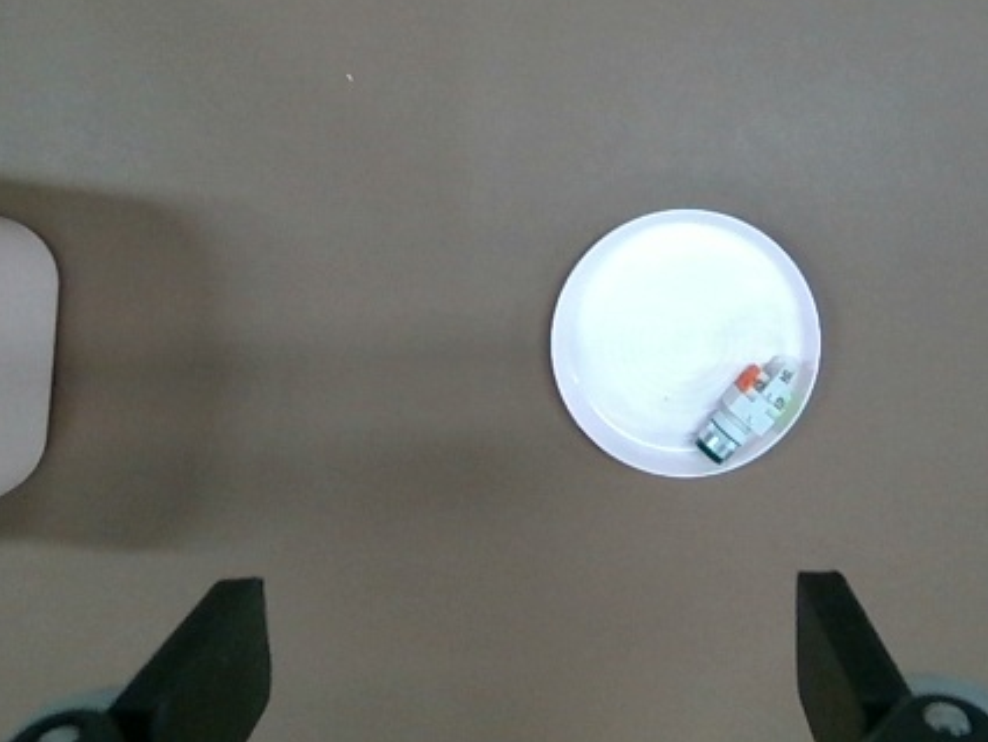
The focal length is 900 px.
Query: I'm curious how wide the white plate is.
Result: around 18.4 cm
